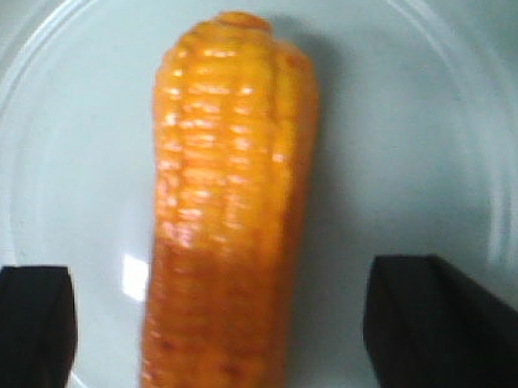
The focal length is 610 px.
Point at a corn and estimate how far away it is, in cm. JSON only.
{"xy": [236, 89], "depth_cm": 14.3}
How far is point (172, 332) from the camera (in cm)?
14.4
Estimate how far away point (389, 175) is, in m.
0.17
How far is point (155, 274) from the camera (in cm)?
14.9
